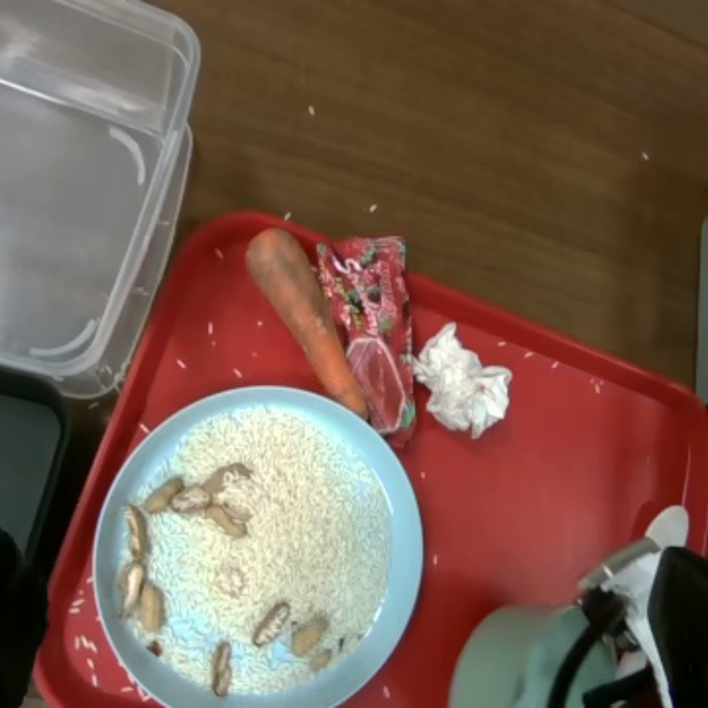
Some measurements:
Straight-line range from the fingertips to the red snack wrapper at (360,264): 31.8 cm.
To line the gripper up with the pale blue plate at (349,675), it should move 0.1 cm to the right and 25.3 cm down.
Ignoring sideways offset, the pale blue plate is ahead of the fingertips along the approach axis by 17.6 cm.
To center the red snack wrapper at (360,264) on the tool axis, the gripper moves 0.8 cm to the right and 5.2 cm down.
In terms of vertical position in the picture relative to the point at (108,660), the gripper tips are further up.
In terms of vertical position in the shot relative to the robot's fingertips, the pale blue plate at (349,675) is further down.
